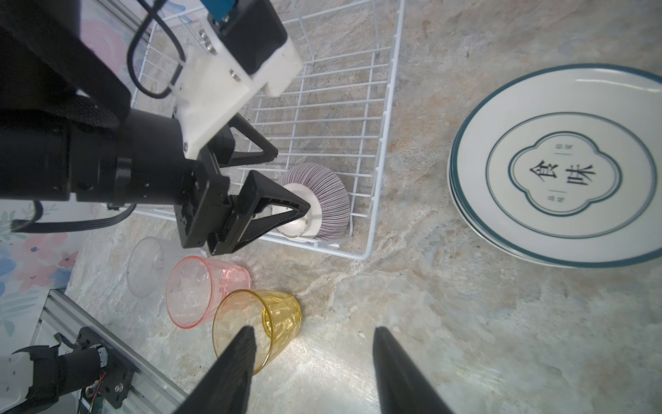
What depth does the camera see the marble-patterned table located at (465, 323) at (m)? ~0.249 m.
